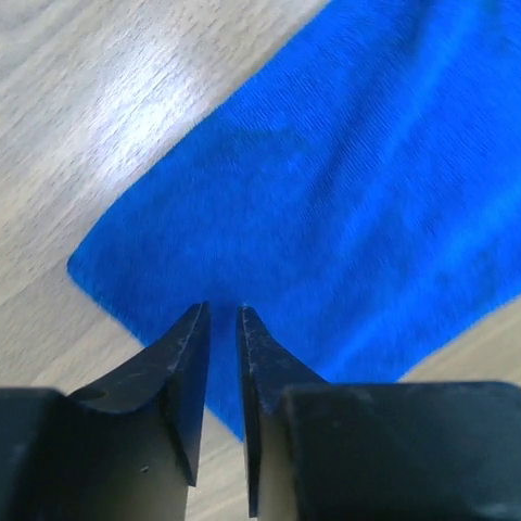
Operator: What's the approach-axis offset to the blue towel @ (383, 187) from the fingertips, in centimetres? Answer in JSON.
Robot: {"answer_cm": 3.1}
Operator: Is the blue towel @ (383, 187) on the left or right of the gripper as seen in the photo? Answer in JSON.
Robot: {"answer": "right"}
